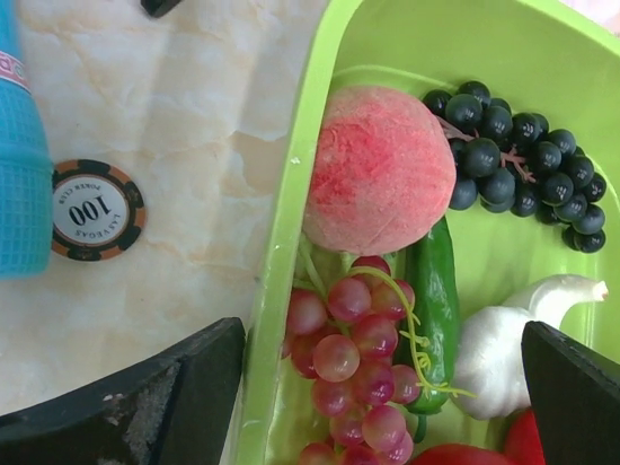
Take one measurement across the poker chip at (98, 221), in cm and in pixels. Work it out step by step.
True size ≈ 3.9 cm
Edges: (98, 260), (100, 162)
Size in the image = √((100 - 98)² + (260 - 162)²) = 98 px
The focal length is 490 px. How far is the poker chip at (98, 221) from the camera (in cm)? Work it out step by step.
Depth = focal length × true size / size in the image = 490 × 3.9 / 98 = 19.5 cm
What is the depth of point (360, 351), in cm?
19.8
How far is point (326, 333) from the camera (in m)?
0.200
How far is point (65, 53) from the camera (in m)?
0.187
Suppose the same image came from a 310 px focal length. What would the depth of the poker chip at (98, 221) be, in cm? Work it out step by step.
Depth = focal length × true size / size in the image = 310 × 3.9 / 98 = 12.3 cm
